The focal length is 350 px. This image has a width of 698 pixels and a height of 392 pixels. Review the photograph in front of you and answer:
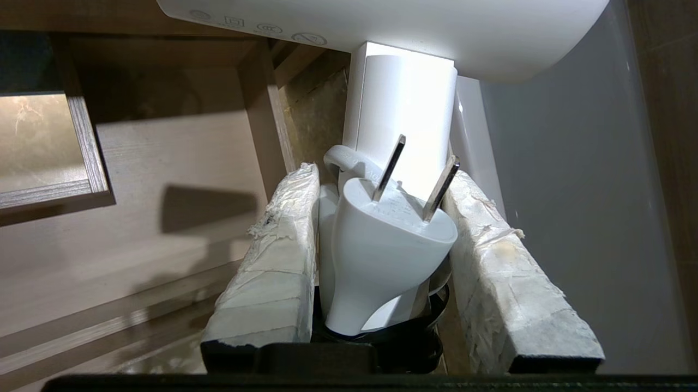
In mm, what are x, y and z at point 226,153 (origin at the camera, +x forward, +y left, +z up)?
(623, 223, 77)

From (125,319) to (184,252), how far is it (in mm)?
139

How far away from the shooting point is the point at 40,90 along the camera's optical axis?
1.432 feet

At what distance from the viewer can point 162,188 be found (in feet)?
1.854

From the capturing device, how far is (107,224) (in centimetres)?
52.2

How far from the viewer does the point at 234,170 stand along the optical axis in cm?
62.8

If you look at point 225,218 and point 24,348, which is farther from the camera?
point 225,218

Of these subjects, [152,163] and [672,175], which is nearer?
[152,163]

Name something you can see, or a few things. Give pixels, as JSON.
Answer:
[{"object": "two-pronged plug", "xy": [381, 244]}]

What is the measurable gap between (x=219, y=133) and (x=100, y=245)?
0.839 ft

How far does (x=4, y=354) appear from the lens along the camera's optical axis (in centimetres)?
40.8

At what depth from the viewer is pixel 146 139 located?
0.557m

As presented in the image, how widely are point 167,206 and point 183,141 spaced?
0.112 m

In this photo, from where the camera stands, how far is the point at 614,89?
2.451 feet

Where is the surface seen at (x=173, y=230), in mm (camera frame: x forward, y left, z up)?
(568, 292, -55)

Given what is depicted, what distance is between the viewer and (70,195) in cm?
42.5

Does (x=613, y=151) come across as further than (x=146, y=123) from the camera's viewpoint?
Yes

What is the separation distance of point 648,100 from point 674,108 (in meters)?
0.051
